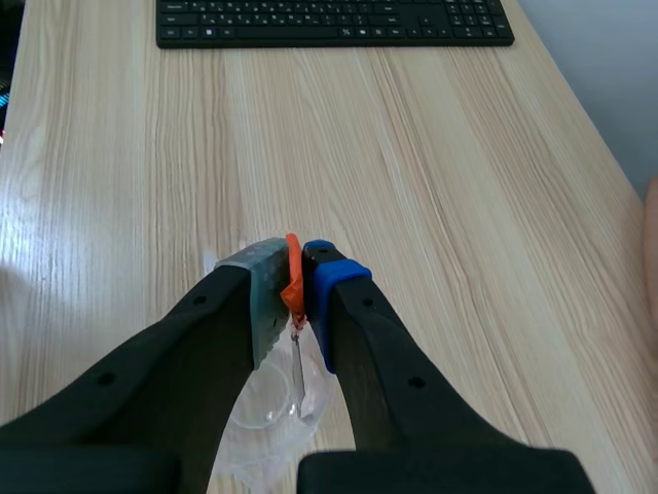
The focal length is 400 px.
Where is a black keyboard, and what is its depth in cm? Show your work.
Location: (298, 23)
Opposite edges: (156, 24), (508, 24)
Size in the image = 508 - 156 = 352 px
True size: about 40.9 cm
Distance = focal length * true size / size in the image = 400 * 40.9 / 352 = 46.5 cm
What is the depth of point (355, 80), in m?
0.43
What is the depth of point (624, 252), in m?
0.37
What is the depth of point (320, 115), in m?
0.41
